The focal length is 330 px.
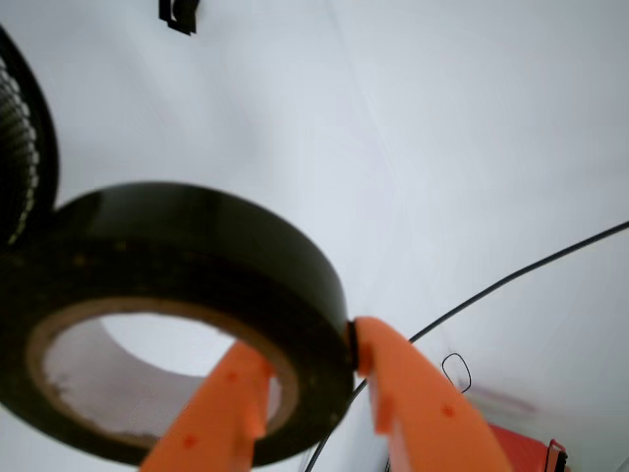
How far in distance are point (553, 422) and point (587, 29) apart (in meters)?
0.891

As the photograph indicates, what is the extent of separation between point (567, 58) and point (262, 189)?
11.28 inches

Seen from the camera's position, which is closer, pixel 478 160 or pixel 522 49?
pixel 522 49

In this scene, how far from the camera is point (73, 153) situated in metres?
0.172

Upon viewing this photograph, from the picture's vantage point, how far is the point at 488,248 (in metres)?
0.478

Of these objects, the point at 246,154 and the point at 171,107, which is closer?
the point at 171,107

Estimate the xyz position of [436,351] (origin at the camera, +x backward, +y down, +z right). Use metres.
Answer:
(-0.722, 0.236, 0.238)

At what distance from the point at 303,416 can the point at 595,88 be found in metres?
0.368

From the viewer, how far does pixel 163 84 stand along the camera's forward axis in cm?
20.5

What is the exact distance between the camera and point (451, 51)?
32.0cm

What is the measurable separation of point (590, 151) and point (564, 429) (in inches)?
31.70

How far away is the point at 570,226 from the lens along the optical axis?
40.4 centimetres

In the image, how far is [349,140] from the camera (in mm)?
375

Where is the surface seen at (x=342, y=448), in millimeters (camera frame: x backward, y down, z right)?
(-430, 265, 21)

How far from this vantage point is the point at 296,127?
30.3 centimetres

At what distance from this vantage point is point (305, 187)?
32.1cm

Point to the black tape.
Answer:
(198, 247)

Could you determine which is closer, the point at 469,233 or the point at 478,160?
the point at 478,160
